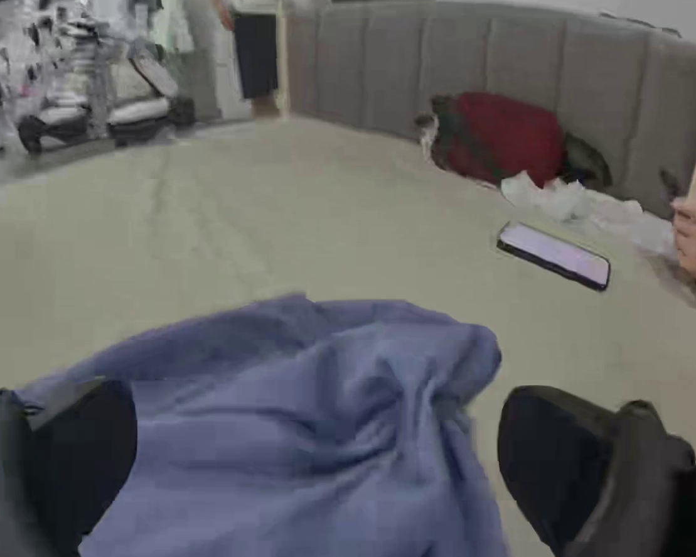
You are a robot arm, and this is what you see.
Prompt: Distance of the spot at pixel (x=322, y=213) relative to the spot at pixel (x=578, y=32), in mm? Reply in plain English.
Response: Looks like 587mm.

Prompt: Which of the spot at pixel (x=287, y=392) or the spot at pixel (x=93, y=107) is the shorter distance from the camera? Reply in plain English.
Response: The spot at pixel (x=287, y=392) sits closer.

Prompt: Distance from camera: which is greater, the spot at pixel (x=578, y=32) or the spot at pixel (x=226, y=515)? Reply in plain English.
Response: I think the spot at pixel (x=578, y=32).

Prompt: Need to know if the spot at pixel (x=75, y=81) is further from the camera than the spot at pixel (x=322, y=213). Reply YES or NO.
Response: YES

Prompt: What's the camera's distance to the spot at pixel (x=463, y=185), in mm? Reply in plain English.
Response: The camera is 630mm from the spot at pixel (x=463, y=185).

Prompt: The spot at pixel (x=93, y=107) and the spot at pixel (x=75, y=81): distance, in mm? Reply in plain English.
Response: About 332mm.

Prompt: Distance from the spot at pixel (x=287, y=392) to the spot at pixel (x=226, y=515), in mm? Reply in plain English.
Response: Somewhere around 87mm.

